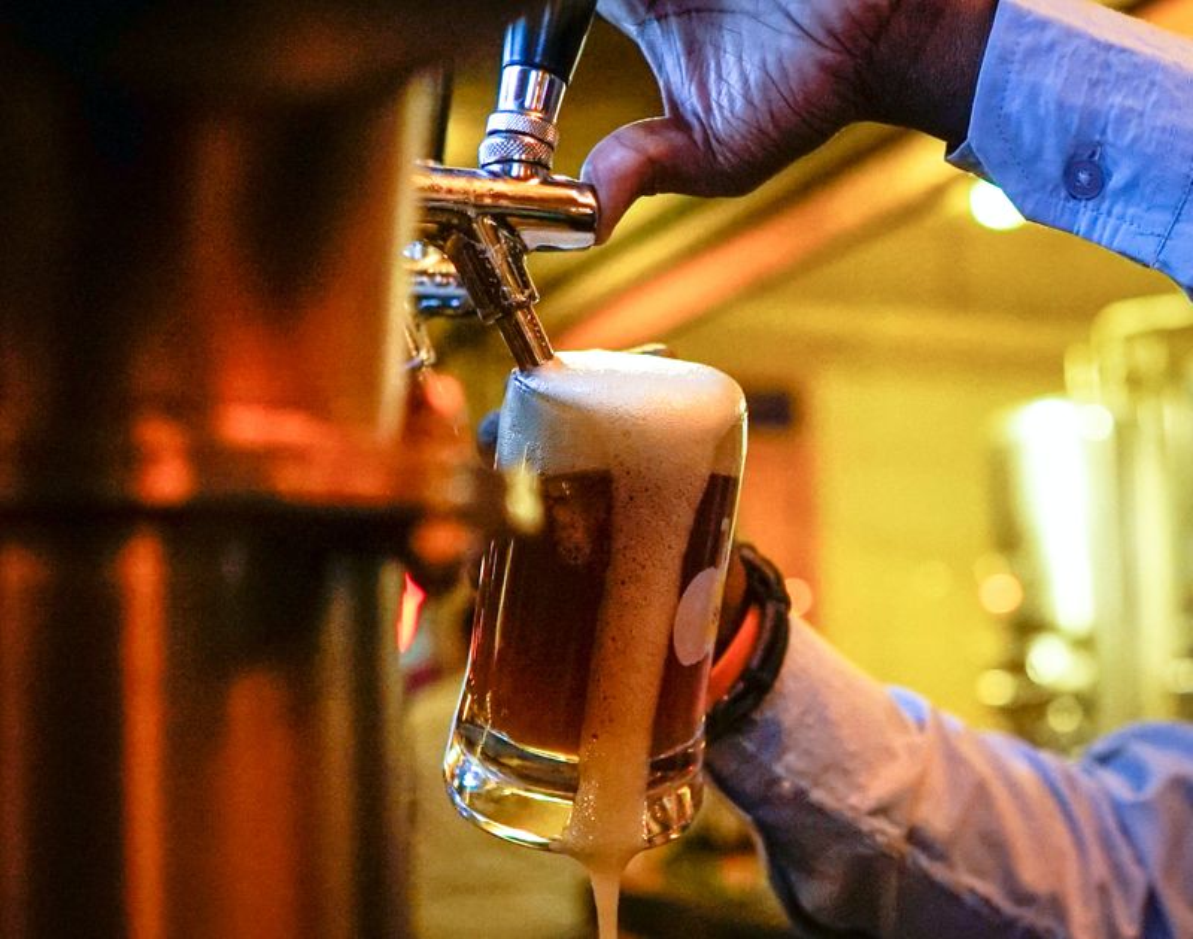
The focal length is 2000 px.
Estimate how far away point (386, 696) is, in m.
0.449
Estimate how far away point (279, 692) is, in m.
0.426
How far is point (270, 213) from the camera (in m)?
0.421
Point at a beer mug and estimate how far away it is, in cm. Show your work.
Position in the image: (601, 607)
Edges: (556, 848), (646, 356)
Span in pixels = sqrt((646 - 556)**2 + (848 - 356)**2) = 500 px
Physical span ~ 15.0 cm
Distance from the camera = focal length * physical span / span in pixels = 2000 * 15.0 / 500 = 60.0 cm
